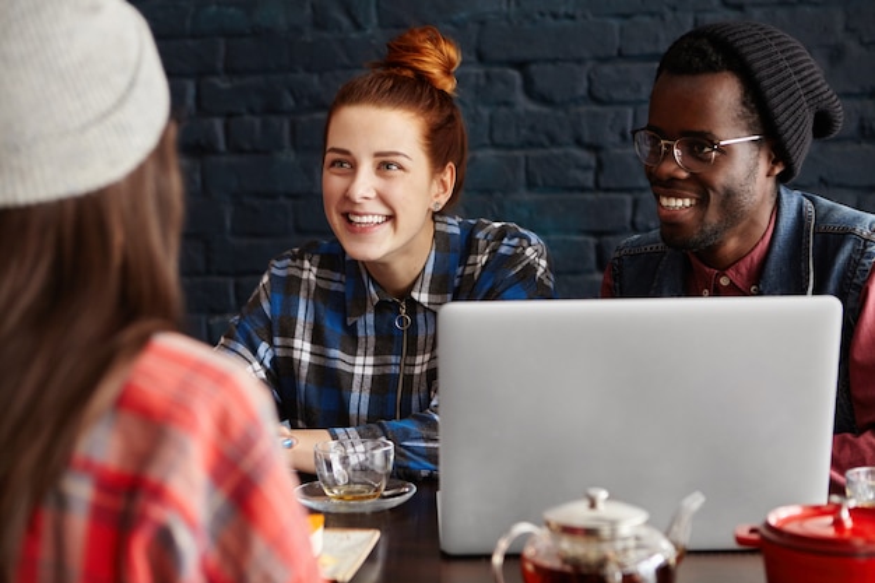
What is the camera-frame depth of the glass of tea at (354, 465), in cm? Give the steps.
Edges: (315, 467), (392, 467)
Physical size across the line of sight ≈ 10.1 cm
Size in the image = 392 - 315 = 77 px
Focal length ≈ 1110 px
Distance = focal length * physical size / size in the image = 1110 * 10.1 / 77 = 145.6 cm
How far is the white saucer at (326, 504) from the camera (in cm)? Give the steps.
Edges: (297, 495), (416, 491)
Physical size across the line of sight ≈ 15.4 cm
Size in the image = sqrt((416 - 297)^2 + (495 - 491)^2) = 119 px
Distance = focal length * physical size / size in the image = 1110 * 15.4 / 119 = 143.6 cm
